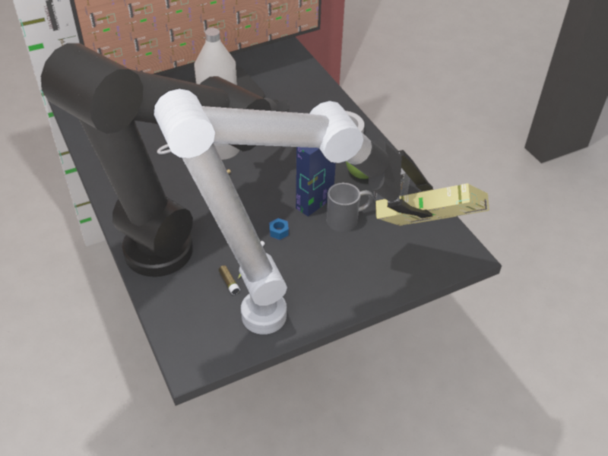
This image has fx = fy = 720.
The camera sees the battery at pixel 229,280 at a depth of 1.41 metres.
From where the picture was taken, the nut at pixel 280,232 is about 1.50 metres away.
From the viewpoint of this photo, the mug at pixel 345,212 is 1.49 metres away.
The depth of the surface at 520,14 minus the depth of the box at pixel 438,204 comes out to 2.07 metres.
The distance from the camera to the surface at 139,214 is 1.33 metres.
Of the surface at 174,264 and the surface at 391,446, the one in front from the camera's view is the surface at 174,264.
